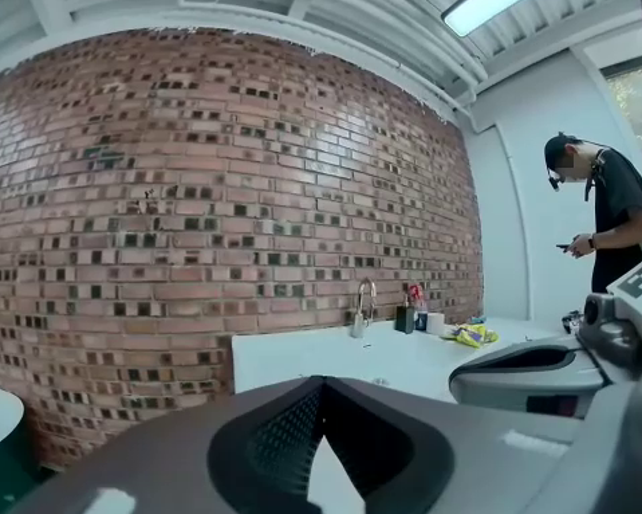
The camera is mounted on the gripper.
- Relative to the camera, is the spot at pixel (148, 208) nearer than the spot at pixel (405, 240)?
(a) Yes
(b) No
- (a) Yes
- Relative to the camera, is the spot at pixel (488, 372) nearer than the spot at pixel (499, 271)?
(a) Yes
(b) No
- (a) Yes
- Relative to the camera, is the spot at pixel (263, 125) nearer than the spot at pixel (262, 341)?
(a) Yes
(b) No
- (b) No
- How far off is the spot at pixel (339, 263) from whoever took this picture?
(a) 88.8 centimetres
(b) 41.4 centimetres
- (a) 88.8 centimetres
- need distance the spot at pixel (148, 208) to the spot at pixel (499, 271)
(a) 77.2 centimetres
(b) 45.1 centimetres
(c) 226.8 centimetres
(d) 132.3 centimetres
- (c) 226.8 centimetres
